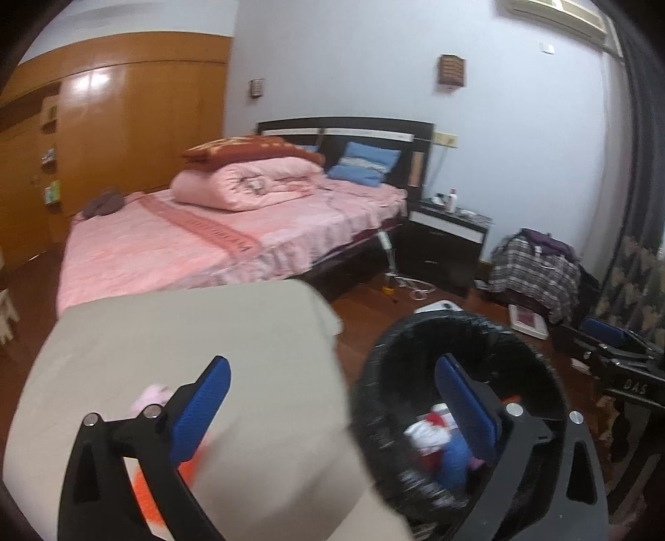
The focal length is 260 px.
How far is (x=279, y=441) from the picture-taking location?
22.6 centimetres

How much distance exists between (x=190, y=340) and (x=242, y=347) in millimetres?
86

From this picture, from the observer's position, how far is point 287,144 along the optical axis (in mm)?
1168

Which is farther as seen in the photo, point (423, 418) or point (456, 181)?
point (456, 181)

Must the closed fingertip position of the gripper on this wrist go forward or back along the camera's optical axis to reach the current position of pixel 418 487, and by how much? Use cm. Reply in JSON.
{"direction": "forward", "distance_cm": 3.2}

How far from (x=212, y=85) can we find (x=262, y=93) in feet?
3.011

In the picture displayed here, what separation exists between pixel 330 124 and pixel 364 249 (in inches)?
51.09

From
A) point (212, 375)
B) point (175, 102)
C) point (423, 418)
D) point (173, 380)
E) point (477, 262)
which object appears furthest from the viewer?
point (175, 102)

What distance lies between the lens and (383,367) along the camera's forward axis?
30.6 cm

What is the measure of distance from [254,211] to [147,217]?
1.972ft

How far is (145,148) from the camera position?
2.063 meters

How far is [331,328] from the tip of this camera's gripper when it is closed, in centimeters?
36.5

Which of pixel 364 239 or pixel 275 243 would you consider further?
pixel 364 239

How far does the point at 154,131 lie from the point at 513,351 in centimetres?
352.2

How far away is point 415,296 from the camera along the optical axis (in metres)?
1.418

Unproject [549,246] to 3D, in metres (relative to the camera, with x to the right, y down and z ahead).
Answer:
(1.267, -0.218, 1.073)

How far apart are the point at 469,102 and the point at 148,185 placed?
333.2 centimetres

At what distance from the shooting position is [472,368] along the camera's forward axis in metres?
0.392

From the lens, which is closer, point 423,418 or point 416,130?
point 423,418

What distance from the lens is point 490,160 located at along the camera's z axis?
4.304 feet

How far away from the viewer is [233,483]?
0.175 meters

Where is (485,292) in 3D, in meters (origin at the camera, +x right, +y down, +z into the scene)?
(1.044, 0.063, 1.521)

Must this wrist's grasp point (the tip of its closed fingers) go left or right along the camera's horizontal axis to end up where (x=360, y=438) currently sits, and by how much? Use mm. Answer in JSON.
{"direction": "right", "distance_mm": 29}

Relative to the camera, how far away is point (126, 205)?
1265 mm

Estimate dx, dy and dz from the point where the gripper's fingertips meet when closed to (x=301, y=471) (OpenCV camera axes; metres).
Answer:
(-0.030, 0.149, 0.068)

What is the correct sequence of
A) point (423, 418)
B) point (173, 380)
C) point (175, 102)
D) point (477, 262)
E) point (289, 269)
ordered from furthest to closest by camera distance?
point (175, 102)
point (477, 262)
point (289, 269)
point (423, 418)
point (173, 380)

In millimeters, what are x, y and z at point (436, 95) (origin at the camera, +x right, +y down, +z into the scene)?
(730, -1328, 1322)
